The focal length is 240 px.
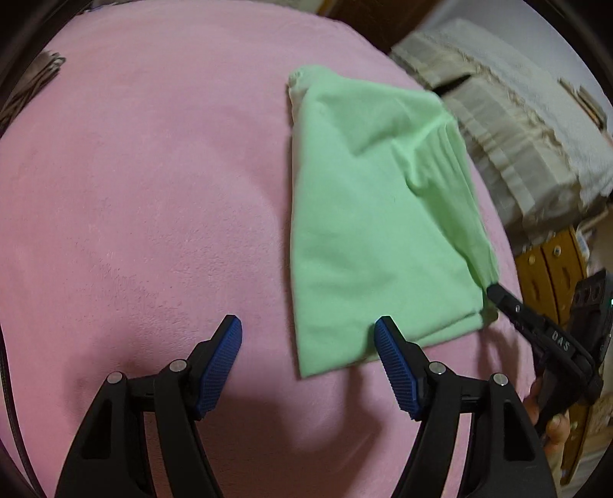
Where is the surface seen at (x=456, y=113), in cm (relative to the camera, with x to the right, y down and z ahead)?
(71.6, -69.5, 78.8)

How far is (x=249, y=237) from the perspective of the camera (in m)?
0.151

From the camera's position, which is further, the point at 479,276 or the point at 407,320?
the point at 479,276

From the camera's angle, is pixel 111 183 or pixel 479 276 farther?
pixel 479 276

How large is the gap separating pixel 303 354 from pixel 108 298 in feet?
0.397

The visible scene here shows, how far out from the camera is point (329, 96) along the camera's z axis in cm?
17.0

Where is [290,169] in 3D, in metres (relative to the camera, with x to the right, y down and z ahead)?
(-0.013, -0.075, 0.186)

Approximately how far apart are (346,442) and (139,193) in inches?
8.68

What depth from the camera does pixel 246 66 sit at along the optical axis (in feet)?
0.766

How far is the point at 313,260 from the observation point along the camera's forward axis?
0.461ft

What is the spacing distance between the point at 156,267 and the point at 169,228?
2.7 cm

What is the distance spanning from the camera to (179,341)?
4.38 inches

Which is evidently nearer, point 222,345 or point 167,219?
point 222,345

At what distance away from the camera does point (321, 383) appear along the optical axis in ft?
0.435

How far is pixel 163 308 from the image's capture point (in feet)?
0.374

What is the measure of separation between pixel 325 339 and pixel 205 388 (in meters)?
0.079

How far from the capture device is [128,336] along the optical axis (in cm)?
9.9
